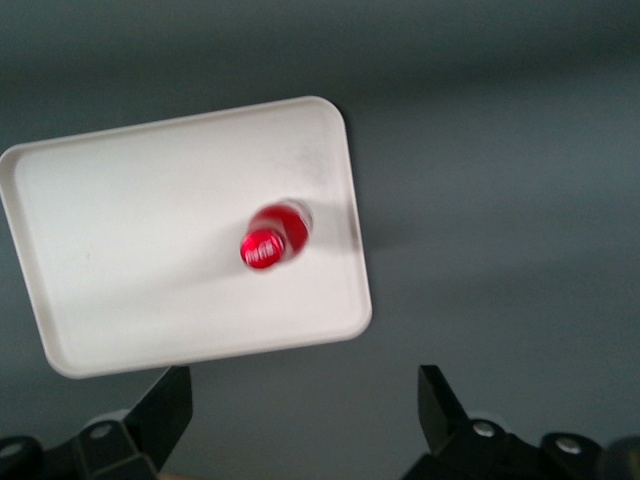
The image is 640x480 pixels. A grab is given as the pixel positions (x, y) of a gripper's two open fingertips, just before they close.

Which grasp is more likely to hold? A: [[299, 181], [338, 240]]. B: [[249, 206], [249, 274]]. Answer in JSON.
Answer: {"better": "B", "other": "misses"}

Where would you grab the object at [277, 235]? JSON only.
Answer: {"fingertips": [[218, 250], [319, 241]]}

